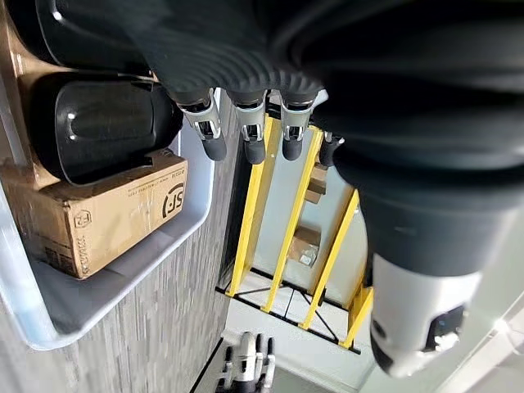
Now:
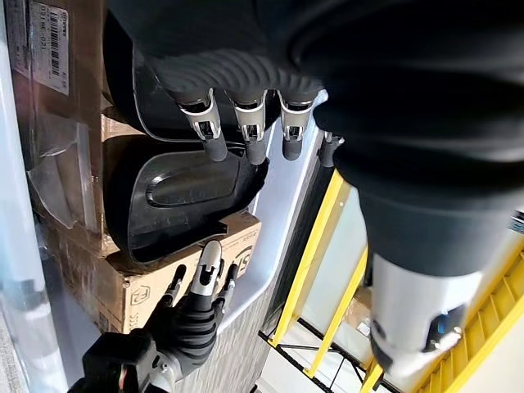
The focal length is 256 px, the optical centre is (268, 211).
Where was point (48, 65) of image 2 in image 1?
out of view
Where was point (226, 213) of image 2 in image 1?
[149, 150]
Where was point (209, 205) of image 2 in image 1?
[131, 143]
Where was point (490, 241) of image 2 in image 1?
on the gripper
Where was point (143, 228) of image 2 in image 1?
[71, 158]
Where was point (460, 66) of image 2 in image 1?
on the gripper
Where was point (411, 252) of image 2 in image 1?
on the gripper
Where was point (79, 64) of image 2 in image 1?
out of view
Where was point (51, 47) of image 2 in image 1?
out of view
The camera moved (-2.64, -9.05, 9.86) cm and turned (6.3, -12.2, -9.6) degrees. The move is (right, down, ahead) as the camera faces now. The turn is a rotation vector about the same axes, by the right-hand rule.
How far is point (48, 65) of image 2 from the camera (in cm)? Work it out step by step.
In image 1: out of view, so can't triangulate
Depth ≈ 26.3 cm
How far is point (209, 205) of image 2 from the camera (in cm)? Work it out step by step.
In image 1: (131, 143)
Lens distortion: small
Without the rotation = (131, 143) rotated by (-6.3, 12.2, 9.6) degrees = (206, 161)
Disparity in y = 161 − 205 = -44 px
Pixels from centre = 161 − 211 = -50 px
Depth = (focal length × move down − pixels from centre × move ahead) ÷ disparity = (256 × (-9.05) − (-50) × 9.86) ÷ (-44) = (-2316.8 − (-493)) ÷ (-44) = -1823.8 ÷ (-44) = 41.4 cm
